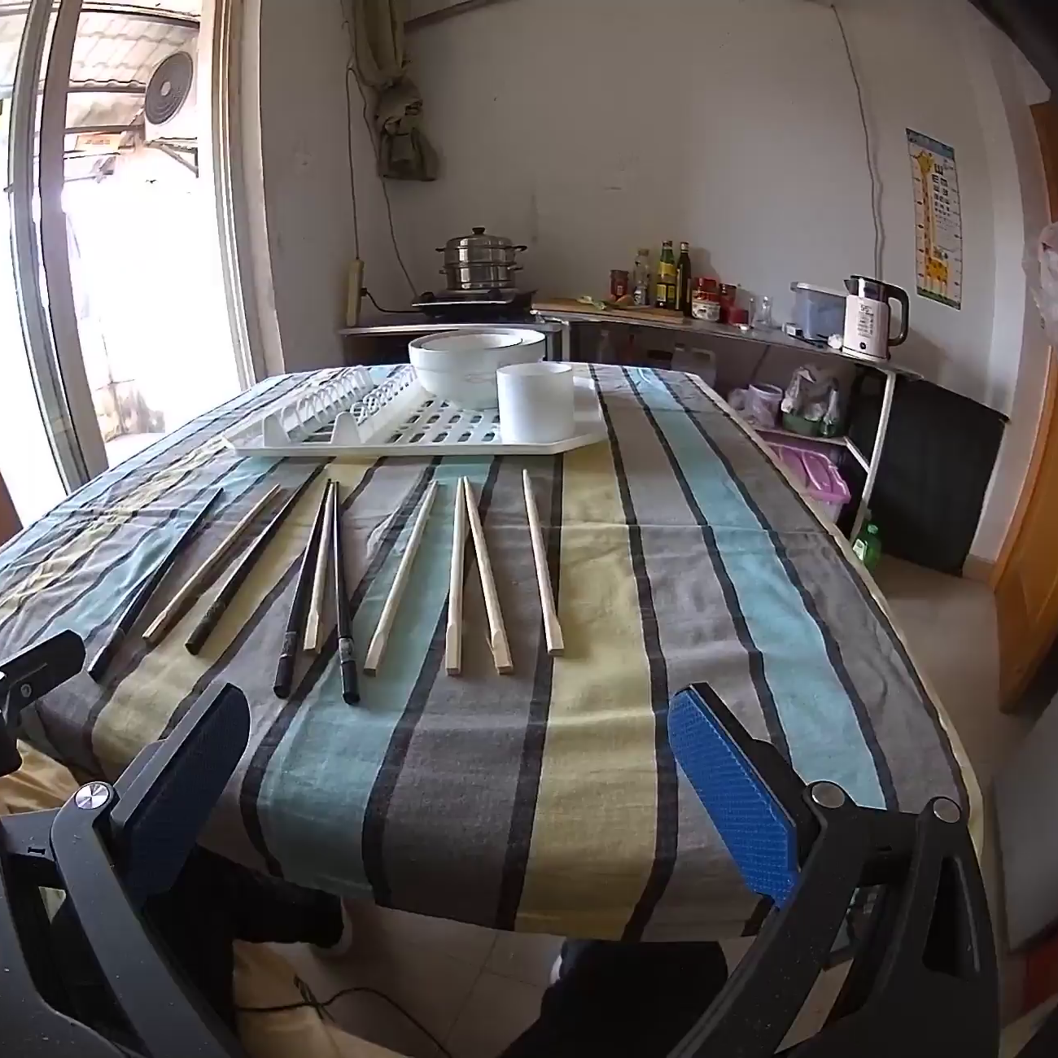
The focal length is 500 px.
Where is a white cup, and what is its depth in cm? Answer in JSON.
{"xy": [537, 395], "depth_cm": 40.0}
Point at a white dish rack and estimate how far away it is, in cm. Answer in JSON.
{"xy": [302, 420], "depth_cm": 51.3}
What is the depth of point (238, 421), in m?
0.614
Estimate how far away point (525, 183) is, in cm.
147.7
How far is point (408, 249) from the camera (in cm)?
174.9
